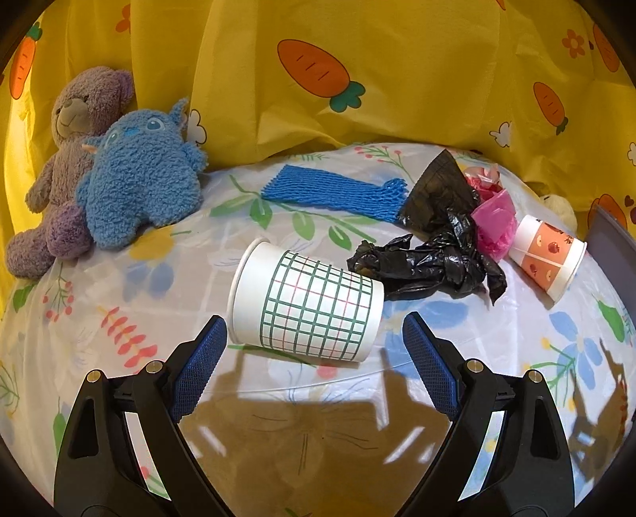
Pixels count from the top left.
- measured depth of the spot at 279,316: 11.6 cm
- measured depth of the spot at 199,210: 27.2 cm
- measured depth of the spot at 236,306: 11.7 cm
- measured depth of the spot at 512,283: 17.8 cm
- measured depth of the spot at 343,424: 11.5 cm
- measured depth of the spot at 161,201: 24.2 cm
